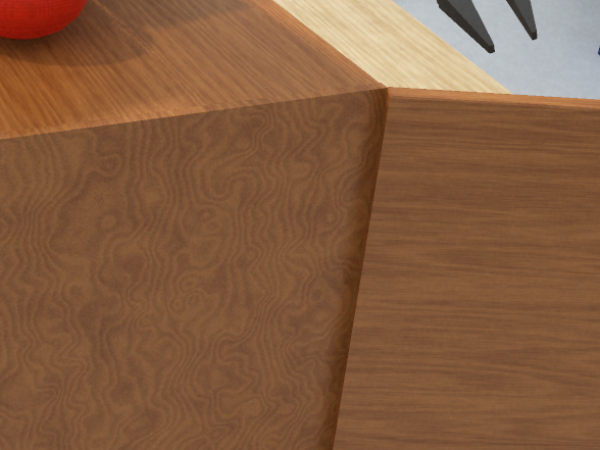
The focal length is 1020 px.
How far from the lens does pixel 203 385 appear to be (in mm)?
642

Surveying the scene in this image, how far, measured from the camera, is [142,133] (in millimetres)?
525

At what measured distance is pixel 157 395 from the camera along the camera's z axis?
62.7 cm

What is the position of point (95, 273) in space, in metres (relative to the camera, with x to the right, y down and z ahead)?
(-0.112, 0.027, 0.557)

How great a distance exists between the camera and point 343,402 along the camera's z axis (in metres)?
0.700

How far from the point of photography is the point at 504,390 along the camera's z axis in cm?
70.4

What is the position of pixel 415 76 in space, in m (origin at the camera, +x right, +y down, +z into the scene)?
(0.208, -0.268, 1.841)

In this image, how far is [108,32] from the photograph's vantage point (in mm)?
618

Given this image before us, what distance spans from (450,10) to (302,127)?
576 mm

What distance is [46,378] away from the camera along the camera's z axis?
57.9 centimetres

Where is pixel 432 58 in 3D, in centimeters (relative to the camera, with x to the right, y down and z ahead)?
(24.8, -31.2, 191.9)

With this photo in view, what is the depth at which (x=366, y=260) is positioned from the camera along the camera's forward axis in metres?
0.638

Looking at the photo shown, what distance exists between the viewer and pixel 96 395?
60.4 cm
